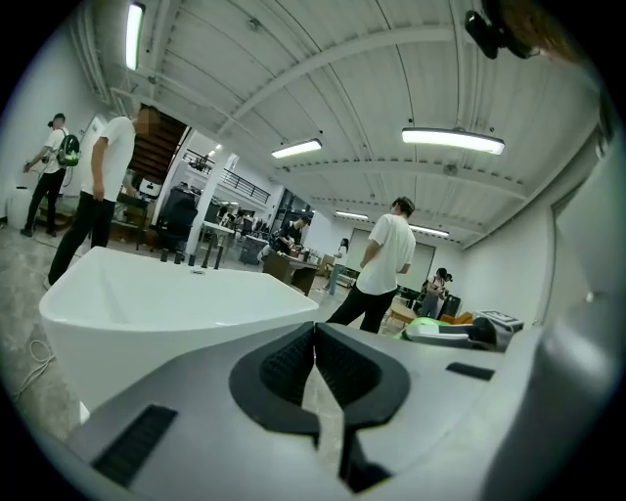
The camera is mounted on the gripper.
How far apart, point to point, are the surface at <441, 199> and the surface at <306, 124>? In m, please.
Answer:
3.13 meters
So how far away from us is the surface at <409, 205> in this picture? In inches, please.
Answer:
48 inches
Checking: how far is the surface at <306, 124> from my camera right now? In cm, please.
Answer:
205 centimeters
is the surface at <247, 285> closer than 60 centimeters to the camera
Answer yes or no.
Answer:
No
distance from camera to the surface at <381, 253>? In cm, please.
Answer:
112 centimeters
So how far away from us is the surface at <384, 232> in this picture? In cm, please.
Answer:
109 centimeters
